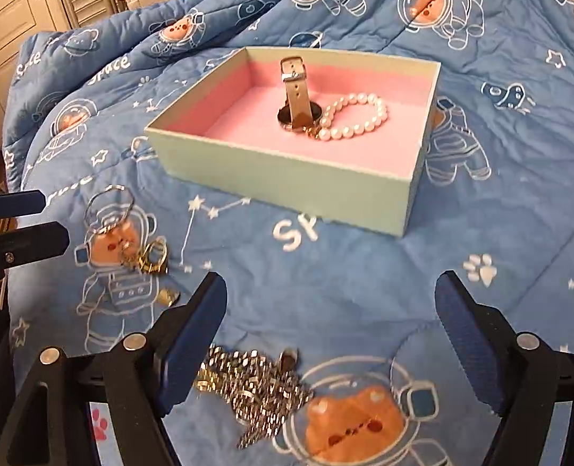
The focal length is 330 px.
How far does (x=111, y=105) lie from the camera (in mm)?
352

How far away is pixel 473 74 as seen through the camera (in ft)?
0.91

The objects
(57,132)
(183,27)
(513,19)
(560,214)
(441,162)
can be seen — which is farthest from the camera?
(183,27)

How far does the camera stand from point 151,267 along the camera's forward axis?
0.21 metres

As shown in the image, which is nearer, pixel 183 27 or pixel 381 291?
pixel 381 291

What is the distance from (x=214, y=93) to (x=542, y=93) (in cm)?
33.3

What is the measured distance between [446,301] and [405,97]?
22.4 cm

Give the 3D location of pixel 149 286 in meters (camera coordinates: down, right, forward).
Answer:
(0.037, -0.090, 0.198)

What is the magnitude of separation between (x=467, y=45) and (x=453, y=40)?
0.02 metres

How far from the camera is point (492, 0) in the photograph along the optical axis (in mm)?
236

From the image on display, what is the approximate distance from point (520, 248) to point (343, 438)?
5.94 inches

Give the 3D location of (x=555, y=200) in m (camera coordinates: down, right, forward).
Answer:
(-0.016, 0.186, 0.172)

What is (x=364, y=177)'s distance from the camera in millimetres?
163

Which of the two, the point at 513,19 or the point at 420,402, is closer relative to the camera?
the point at 420,402

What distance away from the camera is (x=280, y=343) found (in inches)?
6.55

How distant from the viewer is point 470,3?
0.812 feet

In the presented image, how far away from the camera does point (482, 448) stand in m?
0.11

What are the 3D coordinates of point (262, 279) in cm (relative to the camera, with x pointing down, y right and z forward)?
(2.8, -1.4, 19.0)

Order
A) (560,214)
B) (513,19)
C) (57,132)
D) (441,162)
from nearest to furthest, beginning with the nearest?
(560,214)
(441,162)
(513,19)
(57,132)

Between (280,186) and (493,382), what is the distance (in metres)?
0.16

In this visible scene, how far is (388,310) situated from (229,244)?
105 millimetres

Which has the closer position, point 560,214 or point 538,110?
point 560,214

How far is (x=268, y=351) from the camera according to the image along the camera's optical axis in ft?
0.54
